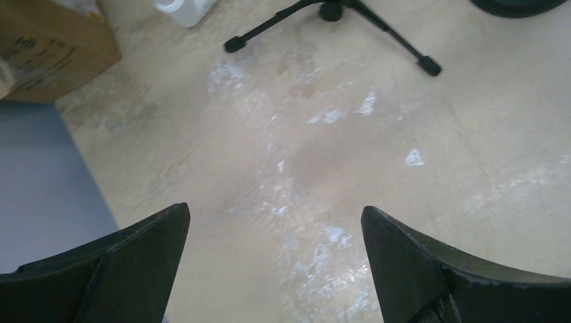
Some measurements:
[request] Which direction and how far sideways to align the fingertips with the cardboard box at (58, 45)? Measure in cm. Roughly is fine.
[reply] About 21 centimeters left, I think.
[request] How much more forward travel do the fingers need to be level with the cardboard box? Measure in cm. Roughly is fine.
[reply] Roughly 19 centimeters ahead of the tips.
